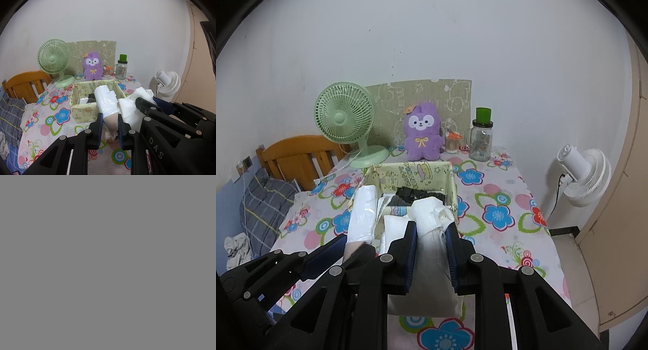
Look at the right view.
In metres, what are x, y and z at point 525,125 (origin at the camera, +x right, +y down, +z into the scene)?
(0.410, -0.254, 0.606)

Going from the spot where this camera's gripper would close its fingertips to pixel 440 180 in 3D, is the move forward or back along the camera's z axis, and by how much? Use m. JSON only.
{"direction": "forward", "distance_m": 0.277}

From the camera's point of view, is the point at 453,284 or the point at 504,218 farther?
the point at 504,218

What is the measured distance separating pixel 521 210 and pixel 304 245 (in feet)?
1.835

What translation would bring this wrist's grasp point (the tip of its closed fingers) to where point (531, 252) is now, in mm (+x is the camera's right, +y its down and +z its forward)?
(209, 104, 149)

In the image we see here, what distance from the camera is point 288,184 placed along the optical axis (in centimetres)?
79.9

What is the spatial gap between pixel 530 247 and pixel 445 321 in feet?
0.736

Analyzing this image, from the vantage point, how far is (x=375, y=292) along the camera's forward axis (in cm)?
5.5

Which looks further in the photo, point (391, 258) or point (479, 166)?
point (479, 166)

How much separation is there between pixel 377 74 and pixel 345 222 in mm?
565

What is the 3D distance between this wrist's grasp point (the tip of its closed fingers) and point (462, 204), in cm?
28.9

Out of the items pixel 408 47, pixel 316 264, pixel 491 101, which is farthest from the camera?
pixel 491 101

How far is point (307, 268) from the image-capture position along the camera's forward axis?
0.277 feet

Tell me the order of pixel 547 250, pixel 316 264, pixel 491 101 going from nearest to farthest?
1. pixel 316 264
2. pixel 547 250
3. pixel 491 101

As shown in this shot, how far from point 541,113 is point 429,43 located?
1.777 ft

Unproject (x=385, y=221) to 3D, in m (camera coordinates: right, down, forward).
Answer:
(-0.040, 0.032, 0.137)

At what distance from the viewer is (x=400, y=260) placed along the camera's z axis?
76 millimetres

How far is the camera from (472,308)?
0.208 metres

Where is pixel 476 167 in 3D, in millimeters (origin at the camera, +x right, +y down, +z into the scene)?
(155, -59, 550)

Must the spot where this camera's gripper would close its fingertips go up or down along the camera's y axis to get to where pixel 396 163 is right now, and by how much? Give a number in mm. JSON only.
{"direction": "up", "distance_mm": 86}

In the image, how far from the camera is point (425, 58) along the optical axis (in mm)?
493

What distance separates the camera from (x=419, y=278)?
0.095 metres

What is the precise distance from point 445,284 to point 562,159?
712 mm

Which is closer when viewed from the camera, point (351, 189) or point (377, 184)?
point (377, 184)

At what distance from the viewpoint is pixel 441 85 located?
21.91 inches

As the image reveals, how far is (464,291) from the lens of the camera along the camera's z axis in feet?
0.212

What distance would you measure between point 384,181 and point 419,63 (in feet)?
1.536
